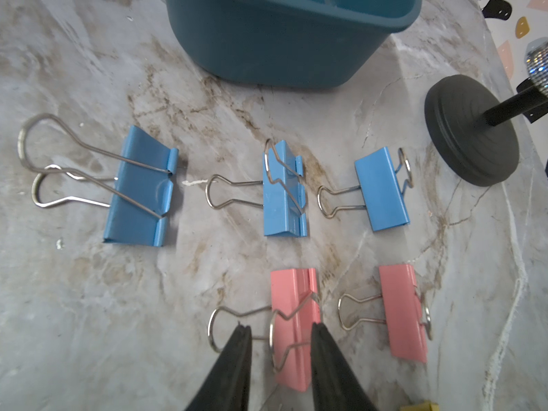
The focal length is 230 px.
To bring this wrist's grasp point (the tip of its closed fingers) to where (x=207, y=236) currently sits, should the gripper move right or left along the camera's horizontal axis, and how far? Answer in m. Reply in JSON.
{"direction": "left", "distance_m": 0.041}

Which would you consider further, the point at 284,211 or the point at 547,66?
the point at 547,66

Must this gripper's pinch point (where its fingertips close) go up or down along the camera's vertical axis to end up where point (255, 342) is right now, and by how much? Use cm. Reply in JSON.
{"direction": "down", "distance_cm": 1.8}

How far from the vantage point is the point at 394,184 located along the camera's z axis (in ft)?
0.493

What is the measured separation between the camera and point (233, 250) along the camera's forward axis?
13.3cm

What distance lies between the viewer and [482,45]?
0.304 m

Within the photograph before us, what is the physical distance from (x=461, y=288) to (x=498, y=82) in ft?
0.917

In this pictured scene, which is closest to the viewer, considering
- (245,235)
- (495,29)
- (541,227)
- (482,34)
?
(245,235)

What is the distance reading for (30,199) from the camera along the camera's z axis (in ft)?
0.365

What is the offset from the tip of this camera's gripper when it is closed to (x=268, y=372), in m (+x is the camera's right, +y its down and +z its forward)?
(-0.007, 0.031, 0.026)

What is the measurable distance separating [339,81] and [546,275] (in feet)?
0.874

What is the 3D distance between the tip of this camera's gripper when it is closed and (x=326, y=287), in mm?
56

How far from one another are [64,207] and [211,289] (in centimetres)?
8.0

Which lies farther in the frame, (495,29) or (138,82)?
(495,29)

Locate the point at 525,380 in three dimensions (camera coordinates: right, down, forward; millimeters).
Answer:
(196, 127, 173)

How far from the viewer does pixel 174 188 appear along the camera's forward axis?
0.433 feet

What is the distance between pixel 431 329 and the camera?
0.520ft

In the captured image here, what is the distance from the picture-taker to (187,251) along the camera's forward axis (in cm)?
12.5

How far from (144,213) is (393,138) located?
0.196m

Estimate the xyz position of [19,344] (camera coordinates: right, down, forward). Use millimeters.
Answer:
(-103, 53, 97)

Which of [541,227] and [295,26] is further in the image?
[541,227]

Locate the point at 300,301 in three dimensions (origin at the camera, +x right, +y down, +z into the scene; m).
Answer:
(0.014, 0.046, 0.119)

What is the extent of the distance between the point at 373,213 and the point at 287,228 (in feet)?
0.241

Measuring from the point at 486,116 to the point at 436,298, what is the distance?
0.567 feet

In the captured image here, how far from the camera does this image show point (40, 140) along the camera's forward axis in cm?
11.9

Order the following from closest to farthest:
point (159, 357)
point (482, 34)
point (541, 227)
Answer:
point (159, 357) → point (541, 227) → point (482, 34)

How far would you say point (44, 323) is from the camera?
10.1cm
